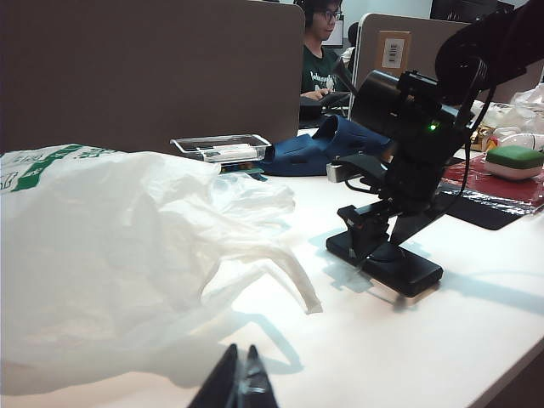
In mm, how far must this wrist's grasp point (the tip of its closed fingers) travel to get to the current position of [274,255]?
191

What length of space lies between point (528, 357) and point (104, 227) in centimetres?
40.1

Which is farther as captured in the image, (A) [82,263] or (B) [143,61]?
(B) [143,61]

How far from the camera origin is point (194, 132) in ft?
2.720

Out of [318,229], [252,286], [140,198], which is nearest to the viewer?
[140,198]

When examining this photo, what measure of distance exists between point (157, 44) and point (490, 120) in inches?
39.05

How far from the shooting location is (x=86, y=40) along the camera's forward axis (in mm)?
651

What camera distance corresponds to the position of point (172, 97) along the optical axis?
0.774 metres

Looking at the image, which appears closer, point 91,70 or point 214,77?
point 91,70

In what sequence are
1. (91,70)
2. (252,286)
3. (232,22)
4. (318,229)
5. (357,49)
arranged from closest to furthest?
1. (252,286)
2. (318,229)
3. (91,70)
4. (232,22)
5. (357,49)

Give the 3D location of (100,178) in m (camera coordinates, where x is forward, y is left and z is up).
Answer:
(0.310, 0.143, 0.021)

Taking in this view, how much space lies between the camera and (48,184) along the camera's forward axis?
0.305m

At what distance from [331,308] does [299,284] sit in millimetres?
139

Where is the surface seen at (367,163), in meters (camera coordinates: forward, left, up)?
(0.484, -0.111, 0.052)

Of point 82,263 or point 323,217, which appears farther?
point 323,217

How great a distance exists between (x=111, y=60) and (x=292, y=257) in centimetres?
57.9

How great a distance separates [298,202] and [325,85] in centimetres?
159.4

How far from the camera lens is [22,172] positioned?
0.329 metres

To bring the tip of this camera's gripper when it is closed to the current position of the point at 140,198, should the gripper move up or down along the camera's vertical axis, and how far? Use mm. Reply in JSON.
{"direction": "up", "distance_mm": 43}

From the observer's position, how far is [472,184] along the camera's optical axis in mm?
802

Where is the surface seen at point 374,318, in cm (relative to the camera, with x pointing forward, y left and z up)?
(40.7, -10.0, -11.9)

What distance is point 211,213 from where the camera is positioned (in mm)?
298

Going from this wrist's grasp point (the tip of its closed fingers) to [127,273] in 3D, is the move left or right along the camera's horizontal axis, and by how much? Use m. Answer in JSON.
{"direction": "left", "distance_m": 0.112}

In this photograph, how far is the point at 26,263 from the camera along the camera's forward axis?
29.1 centimetres

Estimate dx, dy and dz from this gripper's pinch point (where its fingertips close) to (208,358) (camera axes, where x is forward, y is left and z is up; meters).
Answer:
(0.253, 0.054, -0.100)

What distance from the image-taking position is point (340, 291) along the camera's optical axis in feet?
1.468

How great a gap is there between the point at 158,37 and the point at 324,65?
158.0 centimetres
